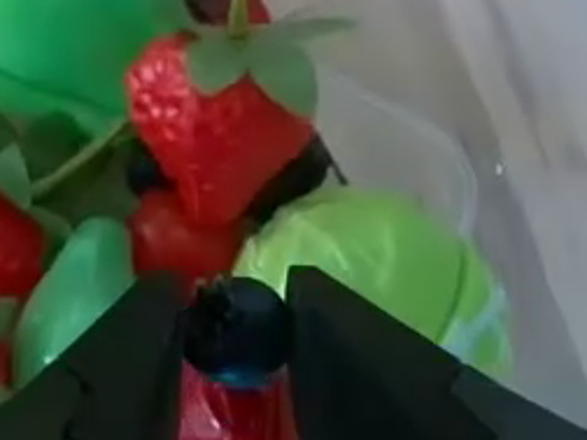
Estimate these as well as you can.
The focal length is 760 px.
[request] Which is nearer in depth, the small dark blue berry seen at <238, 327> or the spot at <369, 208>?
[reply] The small dark blue berry seen at <238, 327>.
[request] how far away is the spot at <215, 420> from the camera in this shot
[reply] Approx. 12.3cm.
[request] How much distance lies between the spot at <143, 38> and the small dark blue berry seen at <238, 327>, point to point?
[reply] Approx. 6.1cm.
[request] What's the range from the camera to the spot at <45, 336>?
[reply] Approx. 12.1cm.
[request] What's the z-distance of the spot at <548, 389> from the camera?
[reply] Approx. 17.5cm.
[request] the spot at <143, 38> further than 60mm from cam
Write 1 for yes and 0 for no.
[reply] 1
